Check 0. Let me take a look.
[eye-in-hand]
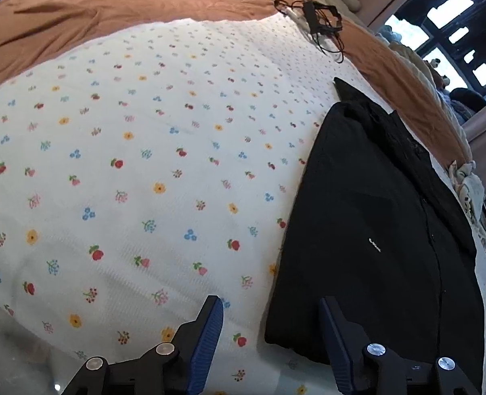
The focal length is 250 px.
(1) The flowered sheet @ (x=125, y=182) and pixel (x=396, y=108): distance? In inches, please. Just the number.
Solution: 35.4
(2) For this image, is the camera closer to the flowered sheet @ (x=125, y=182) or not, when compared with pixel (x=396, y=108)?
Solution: yes
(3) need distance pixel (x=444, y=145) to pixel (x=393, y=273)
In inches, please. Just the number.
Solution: 37.4
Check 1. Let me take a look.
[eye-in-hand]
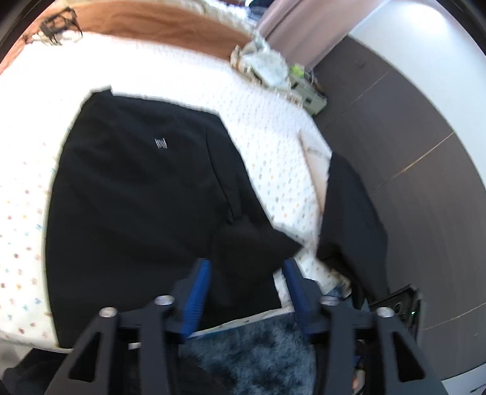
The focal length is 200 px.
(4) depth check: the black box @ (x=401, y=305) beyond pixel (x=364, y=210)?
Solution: no
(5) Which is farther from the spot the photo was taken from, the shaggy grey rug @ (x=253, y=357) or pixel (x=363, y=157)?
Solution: pixel (x=363, y=157)
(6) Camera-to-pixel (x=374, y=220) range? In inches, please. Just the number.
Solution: 18.3
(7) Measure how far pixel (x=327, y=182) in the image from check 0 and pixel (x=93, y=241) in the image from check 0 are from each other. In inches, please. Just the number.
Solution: 6.8
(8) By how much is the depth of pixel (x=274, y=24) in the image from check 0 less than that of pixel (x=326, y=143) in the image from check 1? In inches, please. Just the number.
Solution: 37.8
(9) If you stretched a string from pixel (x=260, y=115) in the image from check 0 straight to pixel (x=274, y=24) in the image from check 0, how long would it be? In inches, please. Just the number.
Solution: 20.3
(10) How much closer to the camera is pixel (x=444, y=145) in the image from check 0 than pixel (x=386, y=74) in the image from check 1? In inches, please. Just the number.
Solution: 10.2
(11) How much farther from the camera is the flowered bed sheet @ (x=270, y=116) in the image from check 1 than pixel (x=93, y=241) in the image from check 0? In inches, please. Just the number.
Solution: 18.7
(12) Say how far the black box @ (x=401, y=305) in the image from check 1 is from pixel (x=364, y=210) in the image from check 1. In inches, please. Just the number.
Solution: 13.1
